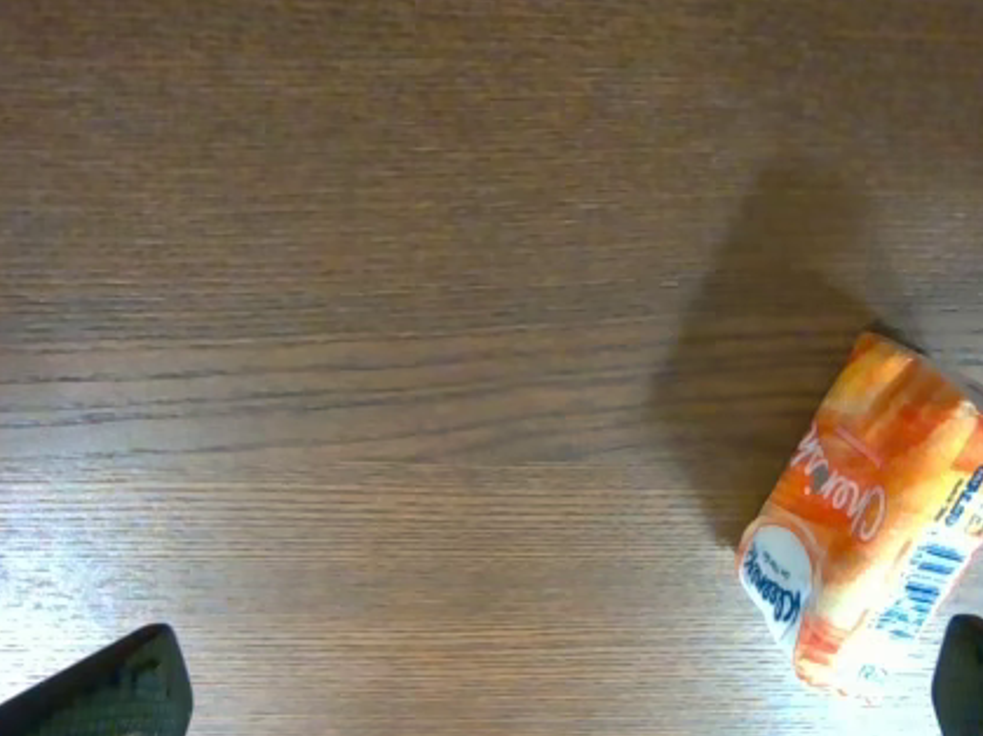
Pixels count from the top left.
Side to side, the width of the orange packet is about 4.8 cm.
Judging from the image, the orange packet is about 7.4 cm long.
